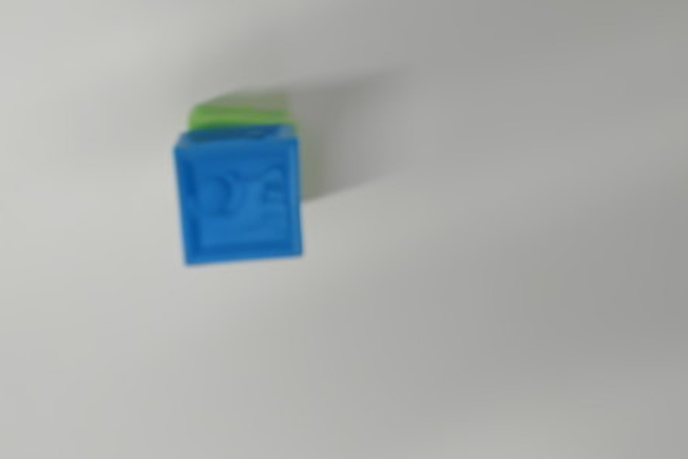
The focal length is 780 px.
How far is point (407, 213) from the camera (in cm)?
44.6
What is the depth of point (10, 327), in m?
0.469
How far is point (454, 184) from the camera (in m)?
0.441
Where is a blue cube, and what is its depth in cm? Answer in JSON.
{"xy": [239, 173], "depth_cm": 33.8}
